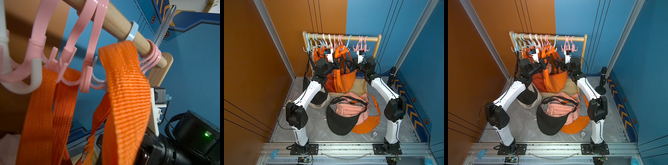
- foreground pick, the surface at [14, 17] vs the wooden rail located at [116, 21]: the wooden rail located at [116, 21]
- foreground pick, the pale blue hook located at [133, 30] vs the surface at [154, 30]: the pale blue hook located at [133, 30]
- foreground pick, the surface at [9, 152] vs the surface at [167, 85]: the surface at [9, 152]
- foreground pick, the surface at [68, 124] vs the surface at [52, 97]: the surface at [52, 97]
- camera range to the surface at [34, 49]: 85 mm
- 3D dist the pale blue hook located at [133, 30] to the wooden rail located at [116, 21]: 29 mm
